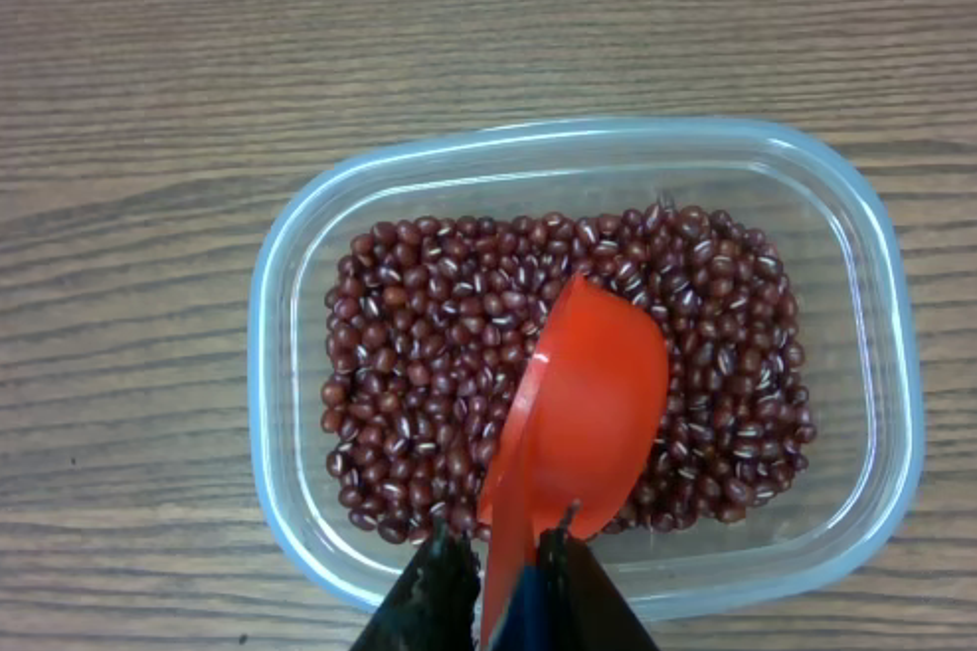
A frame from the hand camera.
Hey, is the hand aimed at the scoop to within about 3.4 centimeters? Reply YES or NO. Answer: YES.
